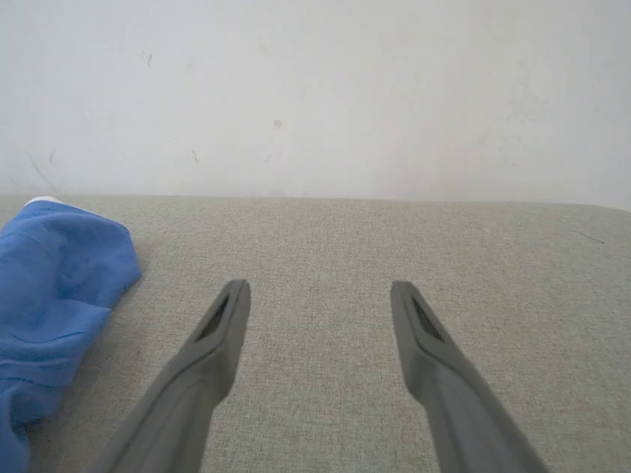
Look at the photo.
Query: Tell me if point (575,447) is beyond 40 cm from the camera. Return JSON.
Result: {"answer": false}
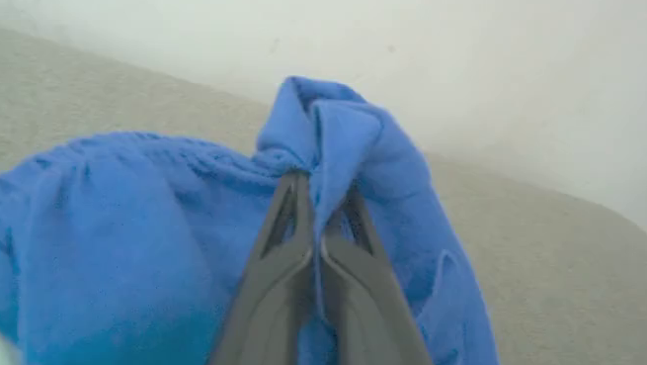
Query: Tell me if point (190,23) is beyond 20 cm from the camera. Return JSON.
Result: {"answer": true}
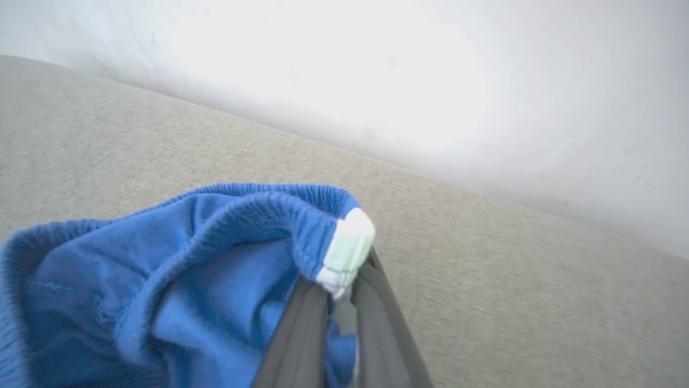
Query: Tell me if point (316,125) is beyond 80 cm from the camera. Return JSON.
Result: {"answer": false}
